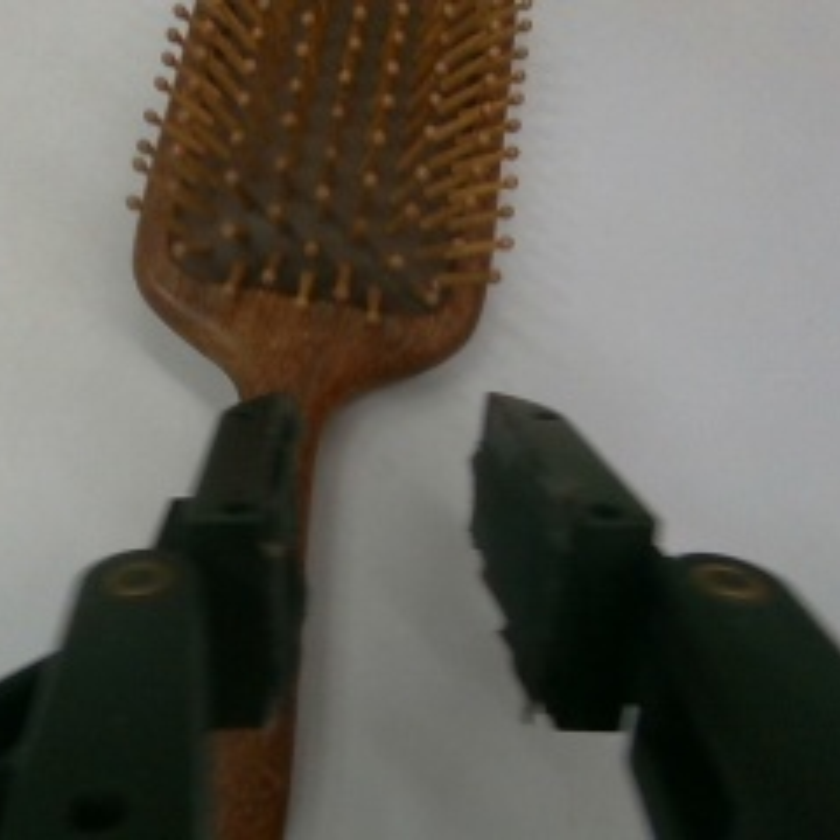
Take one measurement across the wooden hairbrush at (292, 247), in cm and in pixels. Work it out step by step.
True size ≈ 7.9 cm
Opposite edges: (139, 235), (491, 263)
Size in the image = sqrt((491 - 139)^2 + (263 - 235)^2) = 353 px
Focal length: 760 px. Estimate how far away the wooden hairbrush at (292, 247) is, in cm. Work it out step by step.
Distance from the camera = focal length * true size / size in the image = 760 * 7.9 / 353 = 17.0 cm
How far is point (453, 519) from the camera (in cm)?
17.3
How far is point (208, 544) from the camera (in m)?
0.08
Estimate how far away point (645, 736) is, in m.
0.07
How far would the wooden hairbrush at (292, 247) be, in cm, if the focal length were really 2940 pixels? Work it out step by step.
Distance from the camera = focal length * true size / size in the image = 2940 * 7.9 / 353 = 65.8 cm
